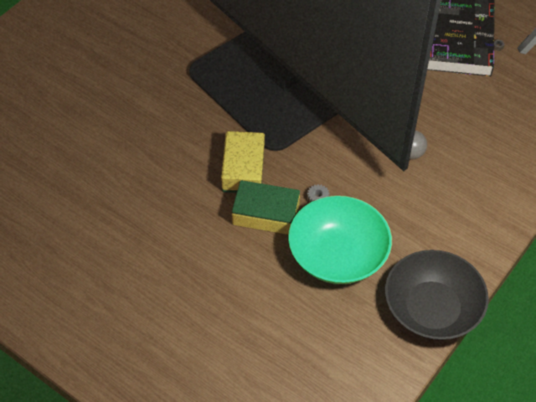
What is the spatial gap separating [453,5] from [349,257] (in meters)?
0.508

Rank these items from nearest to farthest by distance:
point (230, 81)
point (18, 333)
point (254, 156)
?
point (18, 333) < point (254, 156) < point (230, 81)

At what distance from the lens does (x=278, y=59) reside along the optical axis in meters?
1.527

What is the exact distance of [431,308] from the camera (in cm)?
137.9

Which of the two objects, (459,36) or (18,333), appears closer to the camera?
(18,333)

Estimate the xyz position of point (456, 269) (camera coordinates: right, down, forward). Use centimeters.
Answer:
(25.3, 9.2, 139.5)

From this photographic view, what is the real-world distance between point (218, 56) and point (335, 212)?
13.74 inches

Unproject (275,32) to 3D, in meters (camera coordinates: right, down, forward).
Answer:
(0.011, -0.242, 1.488)

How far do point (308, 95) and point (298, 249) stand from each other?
28.5cm

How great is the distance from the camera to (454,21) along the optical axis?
1.661 m

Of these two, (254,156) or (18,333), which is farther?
(254,156)

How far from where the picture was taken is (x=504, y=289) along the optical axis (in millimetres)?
2415

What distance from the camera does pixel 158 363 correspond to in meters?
1.333

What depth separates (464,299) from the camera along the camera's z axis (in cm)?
138.3

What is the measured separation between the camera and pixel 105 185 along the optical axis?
149.6 centimetres

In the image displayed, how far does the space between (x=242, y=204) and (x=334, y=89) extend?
0.206 meters

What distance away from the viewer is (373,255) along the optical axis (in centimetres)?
141.7
